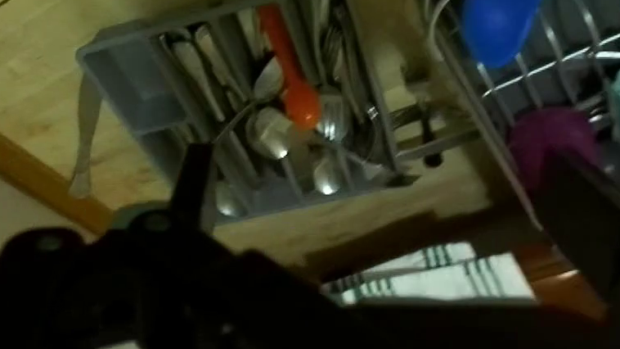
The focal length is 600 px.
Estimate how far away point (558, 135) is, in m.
0.59
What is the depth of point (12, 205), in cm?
214.5
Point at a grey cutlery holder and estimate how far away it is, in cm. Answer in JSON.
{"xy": [159, 102], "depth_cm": 63.1}
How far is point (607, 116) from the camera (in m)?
0.60
